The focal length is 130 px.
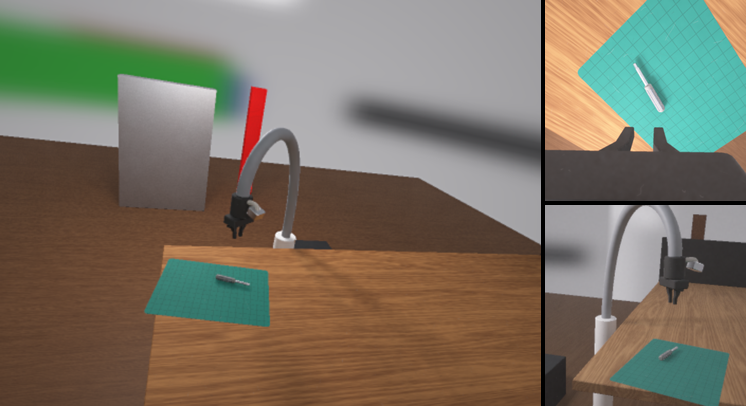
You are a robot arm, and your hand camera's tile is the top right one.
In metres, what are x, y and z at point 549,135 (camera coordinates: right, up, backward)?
(-0.948, -0.349, -1.372)

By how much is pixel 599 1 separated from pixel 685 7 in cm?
15.6

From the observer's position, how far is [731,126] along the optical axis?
289mm

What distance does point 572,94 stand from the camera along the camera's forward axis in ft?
0.97

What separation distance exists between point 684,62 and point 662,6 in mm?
109

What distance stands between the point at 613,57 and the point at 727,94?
0.839 feet

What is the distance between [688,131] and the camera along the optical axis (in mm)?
301

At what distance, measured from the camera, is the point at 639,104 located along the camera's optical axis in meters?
0.29

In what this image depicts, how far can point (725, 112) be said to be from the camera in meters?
0.28

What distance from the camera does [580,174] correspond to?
4.5 centimetres

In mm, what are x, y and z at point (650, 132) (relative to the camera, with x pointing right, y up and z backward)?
(14, -77, -308)

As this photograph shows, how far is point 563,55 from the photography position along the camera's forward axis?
272 millimetres

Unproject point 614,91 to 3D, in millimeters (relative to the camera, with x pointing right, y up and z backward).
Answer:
(-66, 20, -285)

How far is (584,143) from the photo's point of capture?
329 mm

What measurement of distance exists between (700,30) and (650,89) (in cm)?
14.7

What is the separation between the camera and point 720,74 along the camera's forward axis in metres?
0.26

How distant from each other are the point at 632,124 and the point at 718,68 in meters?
0.23
